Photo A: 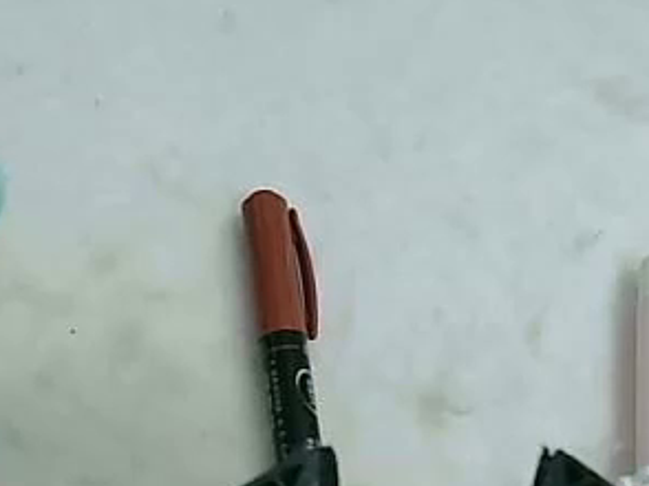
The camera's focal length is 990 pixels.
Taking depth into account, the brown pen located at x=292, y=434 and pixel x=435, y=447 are 0.034 m apart.
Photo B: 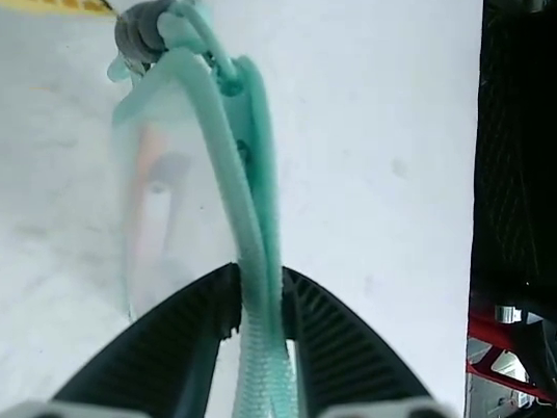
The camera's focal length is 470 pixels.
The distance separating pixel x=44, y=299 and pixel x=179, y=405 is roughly 0.209 m.
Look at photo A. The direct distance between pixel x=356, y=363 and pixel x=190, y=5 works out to 0.115 m.
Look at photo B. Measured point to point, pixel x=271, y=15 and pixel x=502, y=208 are 0.529 m apart.
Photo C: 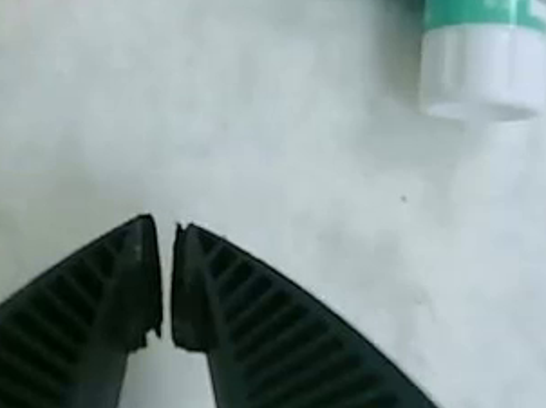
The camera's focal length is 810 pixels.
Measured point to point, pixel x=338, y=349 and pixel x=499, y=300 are 0.045 m apart.
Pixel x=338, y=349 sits 0.102 m from the camera.
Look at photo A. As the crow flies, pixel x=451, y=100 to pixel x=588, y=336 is 0.078 m.
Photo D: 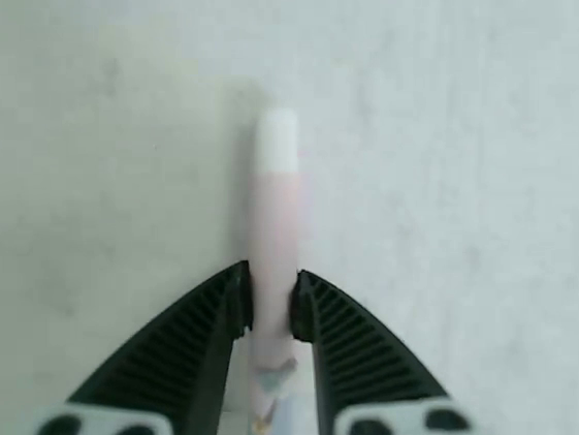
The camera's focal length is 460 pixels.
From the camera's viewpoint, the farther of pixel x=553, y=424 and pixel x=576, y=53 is pixel x=553, y=424.
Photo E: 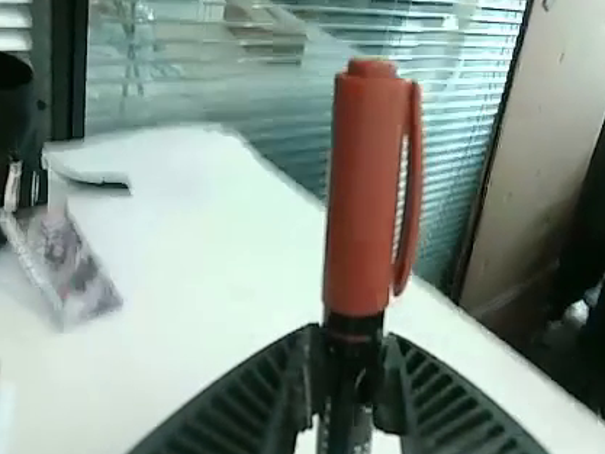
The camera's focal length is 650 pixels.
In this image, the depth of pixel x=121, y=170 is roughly 0.714 m.
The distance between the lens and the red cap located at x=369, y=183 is 0.123 m.
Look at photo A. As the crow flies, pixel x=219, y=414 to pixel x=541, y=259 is 0.092 m.
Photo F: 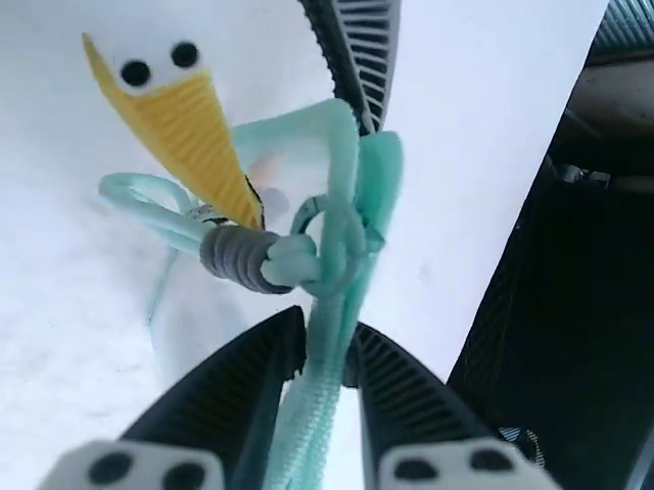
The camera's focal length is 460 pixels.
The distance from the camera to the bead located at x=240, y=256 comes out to 0.128 m.
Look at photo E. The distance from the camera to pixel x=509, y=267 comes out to 1.492 m.
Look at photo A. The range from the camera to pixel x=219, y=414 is 0.223 m.
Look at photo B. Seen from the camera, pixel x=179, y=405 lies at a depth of 0.091 m.
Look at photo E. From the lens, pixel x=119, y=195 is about 0.670 m away.
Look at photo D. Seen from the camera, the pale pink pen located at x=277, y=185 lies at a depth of 0.133 m.
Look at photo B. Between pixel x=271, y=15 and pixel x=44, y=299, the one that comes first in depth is pixel x=44, y=299.
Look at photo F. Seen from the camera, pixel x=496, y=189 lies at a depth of 0.430 m.
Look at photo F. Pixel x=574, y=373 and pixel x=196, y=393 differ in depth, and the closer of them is pixel x=196, y=393.
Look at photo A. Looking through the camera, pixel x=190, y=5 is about 0.285 m away.
